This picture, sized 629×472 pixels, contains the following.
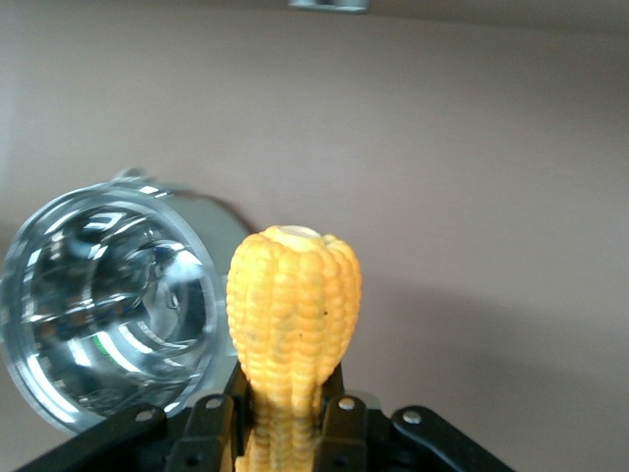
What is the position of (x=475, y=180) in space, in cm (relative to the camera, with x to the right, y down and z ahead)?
(16.8, -6.1, 40.2)

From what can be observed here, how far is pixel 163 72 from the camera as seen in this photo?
0.463m

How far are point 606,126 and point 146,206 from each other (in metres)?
0.441

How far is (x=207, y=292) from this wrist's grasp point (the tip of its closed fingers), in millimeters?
165

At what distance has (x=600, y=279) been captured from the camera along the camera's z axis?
1.240ft

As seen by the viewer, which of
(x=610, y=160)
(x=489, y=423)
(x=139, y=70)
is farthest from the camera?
(x=139, y=70)

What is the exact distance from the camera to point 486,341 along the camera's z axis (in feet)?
1.321

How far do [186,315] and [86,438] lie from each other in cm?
31.2

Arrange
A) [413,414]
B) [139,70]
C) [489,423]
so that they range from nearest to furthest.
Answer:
[413,414] → [489,423] → [139,70]

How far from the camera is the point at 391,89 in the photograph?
41.6 cm

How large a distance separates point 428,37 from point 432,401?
0.396 metres

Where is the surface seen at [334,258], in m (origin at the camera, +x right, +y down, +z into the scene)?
(0.006, 0.007, 0.129)

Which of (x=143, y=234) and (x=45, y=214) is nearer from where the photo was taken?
(x=45, y=214)

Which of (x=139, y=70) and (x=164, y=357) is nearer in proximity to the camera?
(x=164, y=357)

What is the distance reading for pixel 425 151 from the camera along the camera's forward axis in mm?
412

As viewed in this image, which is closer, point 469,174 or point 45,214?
point 45,214

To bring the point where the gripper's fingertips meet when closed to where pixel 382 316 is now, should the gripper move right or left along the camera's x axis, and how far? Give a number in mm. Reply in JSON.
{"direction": "right", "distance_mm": 84}

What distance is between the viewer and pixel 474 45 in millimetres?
398

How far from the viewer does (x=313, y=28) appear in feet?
1.408

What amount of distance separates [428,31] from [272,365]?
0.409 meters

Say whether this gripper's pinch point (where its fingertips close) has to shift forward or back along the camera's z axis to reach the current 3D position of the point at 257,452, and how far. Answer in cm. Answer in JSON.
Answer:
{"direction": "back", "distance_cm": 3.1}

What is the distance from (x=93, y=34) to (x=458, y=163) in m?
0.484

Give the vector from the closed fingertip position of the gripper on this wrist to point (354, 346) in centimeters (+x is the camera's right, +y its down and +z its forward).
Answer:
(5.3, 6.4, 26.9)

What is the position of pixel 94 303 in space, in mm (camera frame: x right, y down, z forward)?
(-233, 69, 395)

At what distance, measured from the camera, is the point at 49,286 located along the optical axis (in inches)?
14.50

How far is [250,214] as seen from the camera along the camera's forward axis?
450 millimetres

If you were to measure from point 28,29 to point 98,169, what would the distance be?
218 mm
